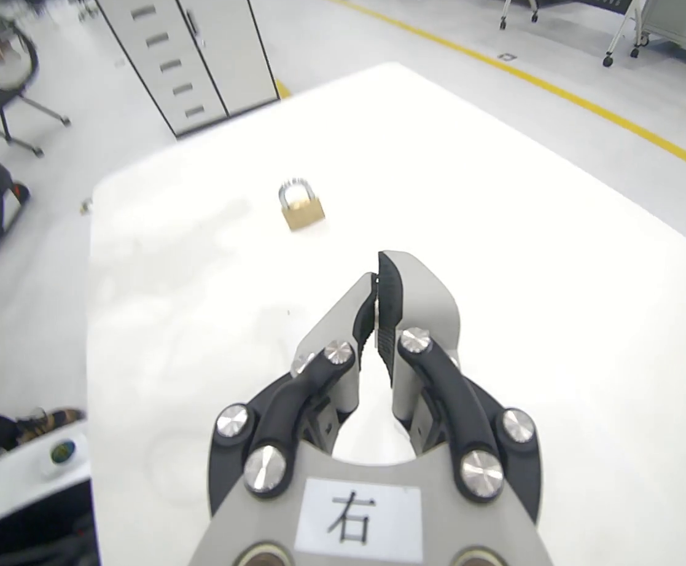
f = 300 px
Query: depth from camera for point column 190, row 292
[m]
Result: 0.339 m.
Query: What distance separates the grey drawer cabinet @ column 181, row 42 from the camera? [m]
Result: 1.572 m.
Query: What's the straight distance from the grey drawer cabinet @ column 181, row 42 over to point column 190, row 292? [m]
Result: 2.005 m.
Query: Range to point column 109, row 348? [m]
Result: 0.322 m.
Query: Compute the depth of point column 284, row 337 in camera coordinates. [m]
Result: 0.282 m.
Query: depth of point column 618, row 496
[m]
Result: 0.166 m.
